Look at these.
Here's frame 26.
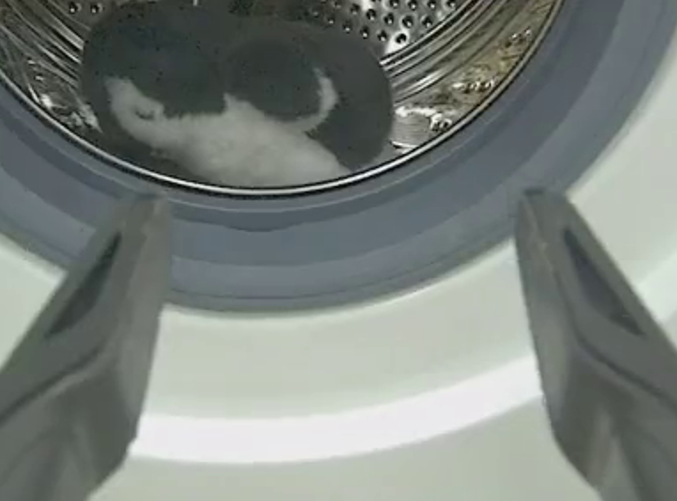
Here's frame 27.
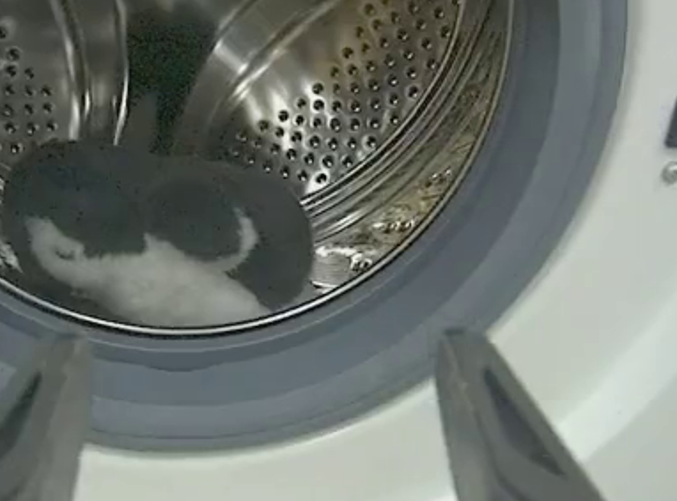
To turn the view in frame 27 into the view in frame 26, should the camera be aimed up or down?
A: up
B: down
B
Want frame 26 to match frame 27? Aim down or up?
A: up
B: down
A
